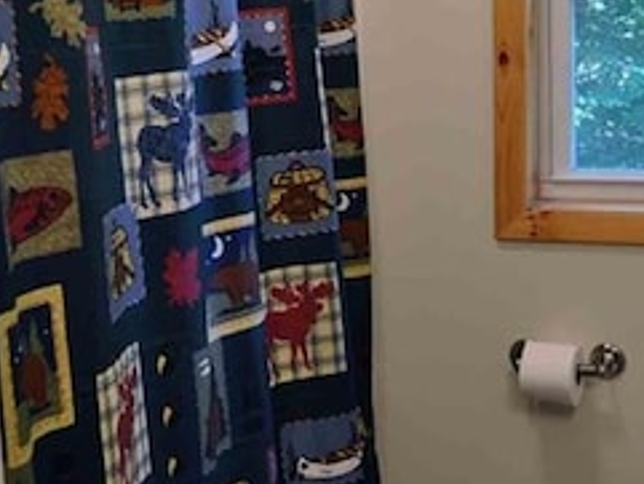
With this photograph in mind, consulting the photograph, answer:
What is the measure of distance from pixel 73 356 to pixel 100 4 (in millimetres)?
487

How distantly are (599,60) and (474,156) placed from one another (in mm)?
307

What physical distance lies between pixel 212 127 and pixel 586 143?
85cm

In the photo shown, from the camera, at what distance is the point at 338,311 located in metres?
2.62

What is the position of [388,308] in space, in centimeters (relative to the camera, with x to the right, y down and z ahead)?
(13, 13, 284)

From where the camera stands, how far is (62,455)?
1.89m

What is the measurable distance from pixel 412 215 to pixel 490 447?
0.49m

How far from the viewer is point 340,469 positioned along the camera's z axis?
268 cm

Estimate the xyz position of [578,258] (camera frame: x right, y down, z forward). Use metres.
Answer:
(0.49, 0.03, 2.70)

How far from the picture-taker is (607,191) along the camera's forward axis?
275cm

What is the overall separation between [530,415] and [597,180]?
477 millimetres

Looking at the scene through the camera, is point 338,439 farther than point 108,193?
Yes

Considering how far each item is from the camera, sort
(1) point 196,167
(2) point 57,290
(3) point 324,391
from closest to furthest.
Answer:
(2) point 57,290
(1) point 196,167
(3) point 324,391

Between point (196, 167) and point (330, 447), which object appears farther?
point (330, 447)

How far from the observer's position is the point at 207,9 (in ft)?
7.40

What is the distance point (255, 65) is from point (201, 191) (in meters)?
0.33

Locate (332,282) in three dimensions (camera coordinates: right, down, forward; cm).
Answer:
(2, 7, 261)

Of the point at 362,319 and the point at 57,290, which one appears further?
the point at 362,319

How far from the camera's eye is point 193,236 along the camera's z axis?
86.7 inches

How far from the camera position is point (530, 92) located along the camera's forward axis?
271cm

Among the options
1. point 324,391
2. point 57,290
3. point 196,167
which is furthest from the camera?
point 324,391

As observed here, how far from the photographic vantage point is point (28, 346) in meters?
1.82

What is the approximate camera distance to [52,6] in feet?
5.99
